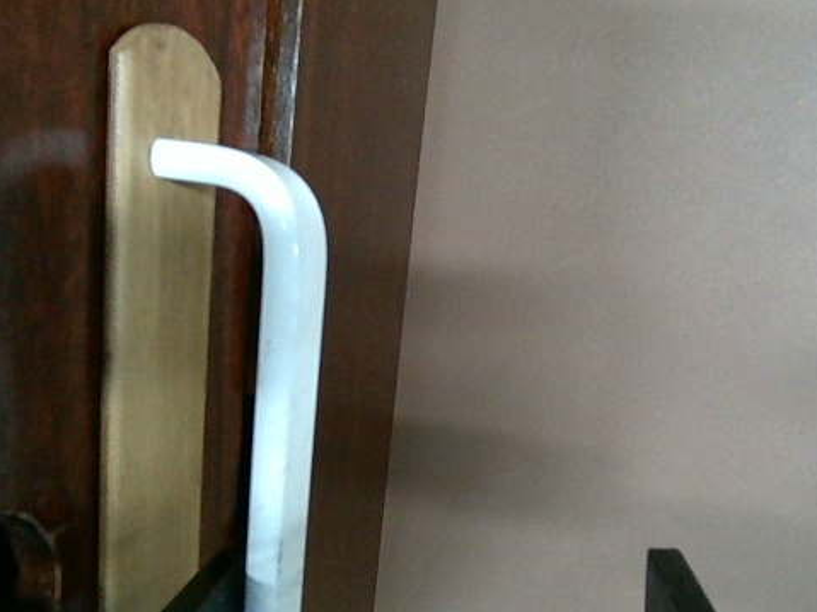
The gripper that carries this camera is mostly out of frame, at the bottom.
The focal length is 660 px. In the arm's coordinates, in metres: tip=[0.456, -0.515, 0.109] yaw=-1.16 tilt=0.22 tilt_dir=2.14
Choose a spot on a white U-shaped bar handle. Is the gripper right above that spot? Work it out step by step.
White U-shaped bar handle: pixel (280, 198)
Where the gripper would land: (528, 446)
Error right in the picture: about -0.020 m
Error up in the picture: about 0.093 m
Picture right, in the arm's axes = (cos(yaw), sin(yaw)) = (cos(-1.16), sin(-1.16)) = (0.399, -0.917)
Picture up, in the arm's axes = (-sin(yaw), cos(yaw)) = (0.917, 0.399)
Move = error right * picture right + error up * picture up = -0.020 * (0.399, -0.917) + 0.093 * (0.917, 0.399) = (0.077, 0.055) m
Goal = tip + move = (0.456, -0.515) + (0.077, 0.055) = (0.533, -0.460) m
Length of the move = sqrt(0.077^2 + 0.055^2) = 0.095 m
Lined up (within 0.02 m)? 0.095 >= 0.02, so no
